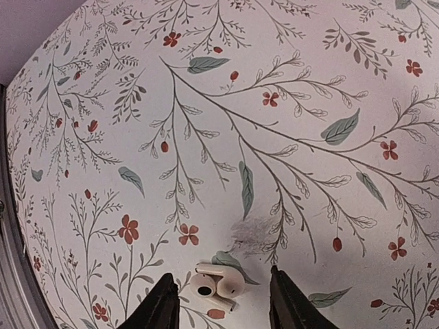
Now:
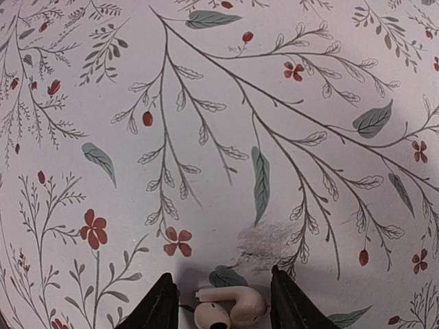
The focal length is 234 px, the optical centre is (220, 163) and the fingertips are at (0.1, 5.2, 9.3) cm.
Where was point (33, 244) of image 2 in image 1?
[81, 245]
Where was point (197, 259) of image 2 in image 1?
[202, 246]
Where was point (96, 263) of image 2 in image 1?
[130, 254]
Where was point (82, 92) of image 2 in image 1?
[115, 129]
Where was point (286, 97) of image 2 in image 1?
[264, 121]
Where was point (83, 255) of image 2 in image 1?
[120, 249]
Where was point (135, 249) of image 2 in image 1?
[158, 241]
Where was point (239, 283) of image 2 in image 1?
[233, 264]
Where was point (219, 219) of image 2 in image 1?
[217, 216]
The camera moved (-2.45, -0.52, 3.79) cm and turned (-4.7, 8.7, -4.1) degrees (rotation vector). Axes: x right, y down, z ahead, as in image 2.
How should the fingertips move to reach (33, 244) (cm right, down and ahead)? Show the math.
In image 1: (81, 245)
Lens distortion: too large to triangulate
Depth by eye ≈ 10.6 cm
Right of the camera ≈ -11.5 cm
Down from the camera ≈ 5.0 cm
From the fingertips = (right, down, depth) − fingertips = (-11.5, 5.0, 10.6) − (0.1, 5.2, 9.3) = (-11.6, -0.2, 1.3) cm
Between the fingers? no
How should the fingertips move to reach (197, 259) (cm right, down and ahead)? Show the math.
In image 1: (202, 246)
Lens distortion: small
With the camera's turn undone = (202, 246) rotated by (4.7, -8.7, 4.1) degrees = (161, 224)
Disparity in x = 161 − 197 = -36 px
Pixels from centre = 161 − 220 = -59 px
Depth = (focal length × move right − pixels from centre × move ahead) / disparity = (234 × (-2.45) − (-59) × 3.79) / (-36) = (-573.3 − (-223.61)) / (-36) = -349.69 / (-36) = 9.7 cm
Right of the camera ≈ -1.0 cm
Down from the camera ≈ 4.2 cm
From the fingertips = (right, down, depth) − fingertips = (-1.0, 4.2, 9.7) − (0.1, 5.2, 9.3) = (-1.1, -1.0, 0.4) cm
Between the fingers? maybe
